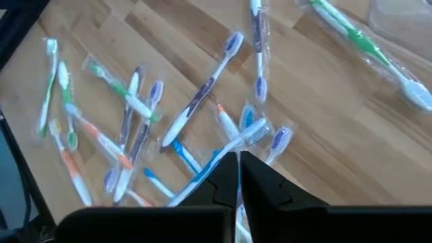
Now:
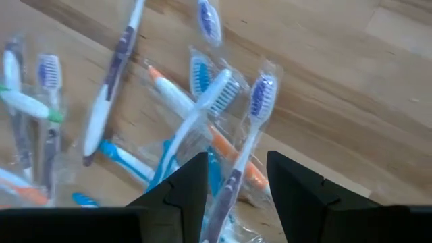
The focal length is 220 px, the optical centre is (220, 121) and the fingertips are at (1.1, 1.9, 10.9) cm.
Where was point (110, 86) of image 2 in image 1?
[191, 109]
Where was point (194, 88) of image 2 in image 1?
[241, 123]
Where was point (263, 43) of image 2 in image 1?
[289, 108]
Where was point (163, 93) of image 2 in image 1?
[222, 121]
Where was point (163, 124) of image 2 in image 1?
[216, 140]
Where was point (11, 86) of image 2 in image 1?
[132, 93]
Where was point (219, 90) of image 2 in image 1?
[256, 129]
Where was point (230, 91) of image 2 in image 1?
[262, 131]
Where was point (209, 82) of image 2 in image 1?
[252, 123]
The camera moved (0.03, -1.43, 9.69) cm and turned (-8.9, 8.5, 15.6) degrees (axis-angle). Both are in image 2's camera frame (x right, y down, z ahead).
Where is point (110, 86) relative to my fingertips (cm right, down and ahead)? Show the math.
Same point in image 1: (191, 109)
Lens distortion: small
Corrected for the turn = (191, 109) rotated by (8.9, -8.5, -15.6) degrees = (149, 87)
Parallax in x = 149 - 110 = 39 px
Pixels from centre = 149 - 220 = -71 px
Depth = (focal length * move right - pixels from centre * move ahead) / parallax = (220 * 0.03 - (-71) * 9.69) / 39 = (6.6 - (-687.99)) / 39 = 694.59 / 39 = 17.8 cm
Right of the camera = (x - centre x) * depth / focal length = (110 - 220) * 17.8 / 220 = -8.9 cm
Down from the camera = (y - centre y) * depth / focal length = (86 - 121) * 17.8 / 220 = -2.8 cm
Offset = (right, down, depth) - fingertips = (-8.9, -2.8, 17.8) - (1.1, 1.9, 10.9) = (-10.0, -4.7, 6.9) cm
Between the fingers? no
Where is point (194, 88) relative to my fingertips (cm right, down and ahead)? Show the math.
Same point in image 1: (241, 123)
Lens distortion: small
Corrected for the turn = (241, 123) rotated by (8.9, -8.5, -15.6) degrees = (204, 88)
Parallax in x = 204 - 194 = 10 px
Pixels from centre = 204 - 220 = -16 px
Depth = (focal length * move right - pixels from centre * move ahead) / parallax = (220 * 0.03 - (-16) * 9.69) / 10 = (6.6 - (-155.04)) / 10 = 161.64 / 10 = 16.2 cm
Right of the camera = (x - centre x) * depth / focal length = (194 - 220) * 16.2 / 220 = -1.9 cm
Down from the camera = (y - centre y) * depth / focal length = (88 - 121) * 16.2 / 220 = -2.4 cm
Offset = (right, down, depth) - fingertips = (-1.9, -2.4, 16.2) - (1.1, 1.9, 10.9) = (-3.0, -4.3, 5.3) cm
Between the fingers? no
